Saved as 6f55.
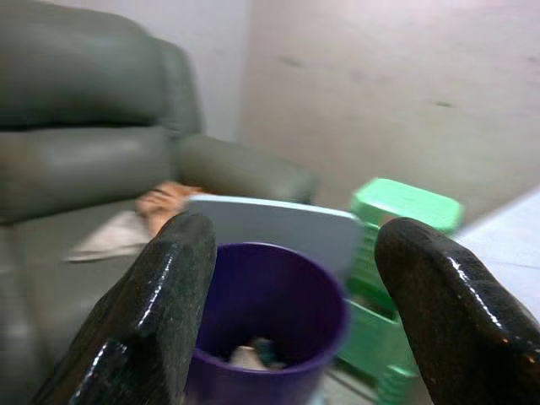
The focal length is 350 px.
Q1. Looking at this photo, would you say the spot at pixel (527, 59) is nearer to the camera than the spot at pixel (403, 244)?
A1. Nope.

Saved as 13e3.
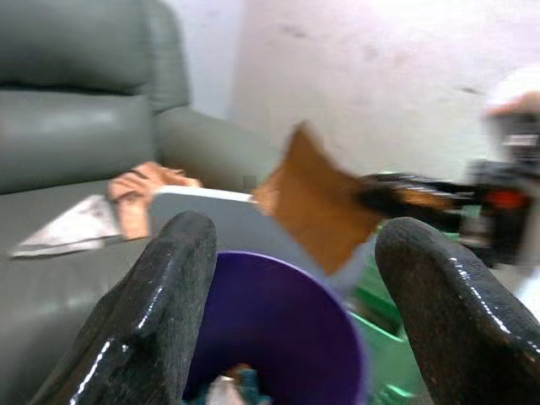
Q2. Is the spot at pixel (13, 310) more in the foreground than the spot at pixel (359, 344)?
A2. Nope.

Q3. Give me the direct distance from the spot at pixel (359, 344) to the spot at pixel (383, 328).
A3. 19.5 in.

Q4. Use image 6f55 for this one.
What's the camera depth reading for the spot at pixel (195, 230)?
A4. 3.3 in.

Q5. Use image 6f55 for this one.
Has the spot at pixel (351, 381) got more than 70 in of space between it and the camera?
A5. Nope.

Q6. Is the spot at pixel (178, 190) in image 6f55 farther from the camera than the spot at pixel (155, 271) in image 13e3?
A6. Yep.

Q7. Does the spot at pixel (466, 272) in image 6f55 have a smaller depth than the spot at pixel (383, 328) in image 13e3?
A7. Yep.

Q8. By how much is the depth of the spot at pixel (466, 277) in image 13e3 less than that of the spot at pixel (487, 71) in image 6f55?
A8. 34.5 in.

